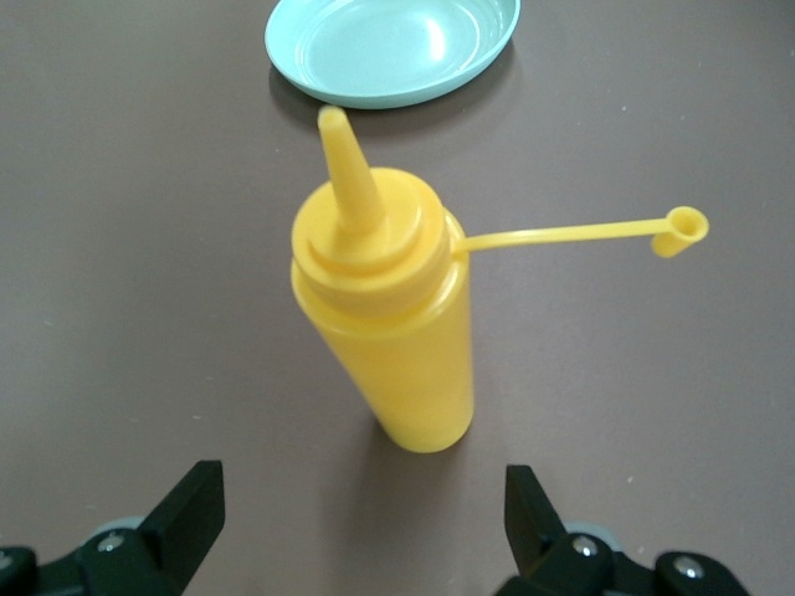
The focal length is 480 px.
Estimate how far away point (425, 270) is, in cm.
10.8
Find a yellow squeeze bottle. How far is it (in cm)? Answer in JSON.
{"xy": [379, 272], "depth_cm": 10.7}
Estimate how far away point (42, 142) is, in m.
0.387
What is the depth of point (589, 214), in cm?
28.8
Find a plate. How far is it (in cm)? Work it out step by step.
Position in the image: (370, 55)
Opposite edges: (268, 54), (497, 54)
Size in the image = 497 - 268 = 229 px
True size ≈ 17.3 cm
Depth = focal length × true size / size in the image = 480 × 17.3 / 229 = 36.3 cm
